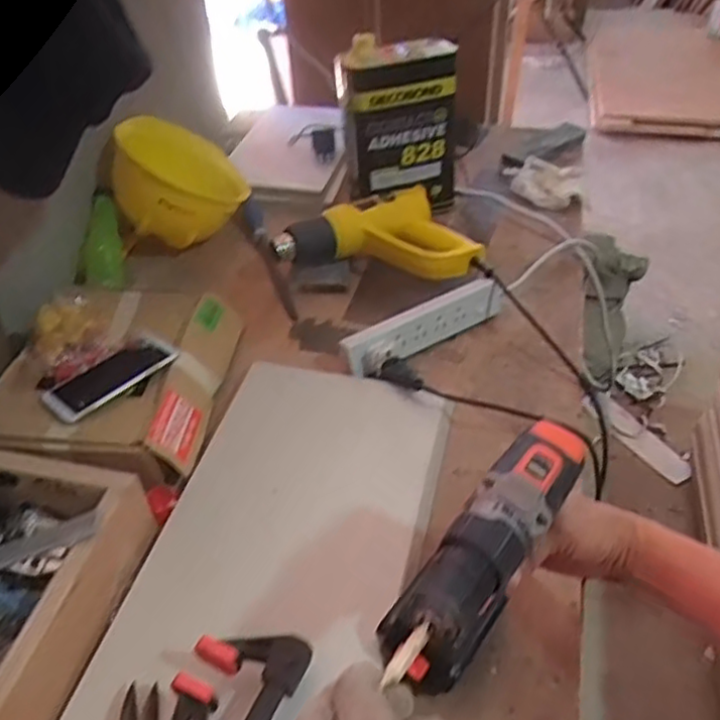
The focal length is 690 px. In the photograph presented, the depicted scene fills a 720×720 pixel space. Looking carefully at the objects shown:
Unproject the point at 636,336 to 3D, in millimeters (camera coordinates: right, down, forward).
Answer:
(931, -80, 2313)

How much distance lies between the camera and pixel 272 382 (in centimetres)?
84.0

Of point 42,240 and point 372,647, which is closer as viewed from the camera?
point 372,647

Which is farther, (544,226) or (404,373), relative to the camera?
(544,226)

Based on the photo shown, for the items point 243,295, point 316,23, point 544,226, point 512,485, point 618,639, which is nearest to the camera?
point 512,485

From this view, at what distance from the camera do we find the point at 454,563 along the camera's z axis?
413 millimetres

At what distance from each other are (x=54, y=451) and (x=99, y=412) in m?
0.069

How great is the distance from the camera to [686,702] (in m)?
1.237

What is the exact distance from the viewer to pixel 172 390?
0.789 m

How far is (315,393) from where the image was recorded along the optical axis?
830mm

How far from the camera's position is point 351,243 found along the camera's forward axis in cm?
97.3

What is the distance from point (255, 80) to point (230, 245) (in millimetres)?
551

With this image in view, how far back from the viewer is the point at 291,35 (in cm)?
145.5

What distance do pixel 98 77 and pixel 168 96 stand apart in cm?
64.9

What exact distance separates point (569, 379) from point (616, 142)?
6.634 feet

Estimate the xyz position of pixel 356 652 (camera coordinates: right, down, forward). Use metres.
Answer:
(-0.003, 0.249, 0.585)

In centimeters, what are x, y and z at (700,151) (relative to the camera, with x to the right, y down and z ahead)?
(120.1, -73.5, 242.6)

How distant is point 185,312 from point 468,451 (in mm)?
384

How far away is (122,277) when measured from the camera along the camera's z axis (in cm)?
99.6

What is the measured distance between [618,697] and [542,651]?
81.9 centimetres

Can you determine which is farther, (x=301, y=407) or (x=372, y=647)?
(x=301, y=407)

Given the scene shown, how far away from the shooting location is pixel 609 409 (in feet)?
5.950

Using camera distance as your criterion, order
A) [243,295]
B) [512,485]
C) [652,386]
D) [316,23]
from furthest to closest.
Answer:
[652,386], [316,23], [243,295], [512,485]
